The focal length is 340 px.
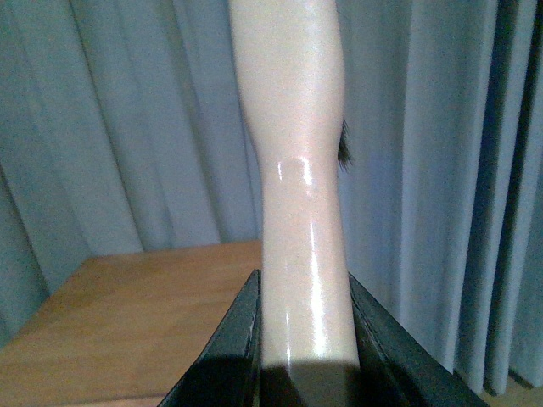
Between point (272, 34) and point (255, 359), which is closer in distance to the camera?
point (255, 359)

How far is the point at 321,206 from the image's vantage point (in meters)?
0.090

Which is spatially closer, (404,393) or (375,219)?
(404,393)

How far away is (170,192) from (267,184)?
657 millimetres

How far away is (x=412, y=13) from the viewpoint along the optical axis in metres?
0.534

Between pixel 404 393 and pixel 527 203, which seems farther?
pixel 527 203

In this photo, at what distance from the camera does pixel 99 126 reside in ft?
2.146

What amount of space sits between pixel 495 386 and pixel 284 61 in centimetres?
109.2

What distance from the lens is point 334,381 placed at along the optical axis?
72 millimetres

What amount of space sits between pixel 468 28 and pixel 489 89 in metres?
0.117

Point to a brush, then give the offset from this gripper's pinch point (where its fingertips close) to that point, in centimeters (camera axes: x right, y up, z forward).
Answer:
(293, 128), offset (-0.2, 4.5, -0.3)

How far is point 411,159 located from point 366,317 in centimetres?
63.2

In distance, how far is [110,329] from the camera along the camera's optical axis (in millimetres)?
552

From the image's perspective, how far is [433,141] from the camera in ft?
2.172

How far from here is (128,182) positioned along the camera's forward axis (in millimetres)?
721

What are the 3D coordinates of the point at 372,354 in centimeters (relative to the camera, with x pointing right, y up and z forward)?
(2.1, -3.1, 7.0)

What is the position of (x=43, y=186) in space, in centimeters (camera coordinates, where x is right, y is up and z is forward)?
(-49.1, 4.6, 72.2)

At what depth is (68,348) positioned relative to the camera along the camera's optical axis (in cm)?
52.1
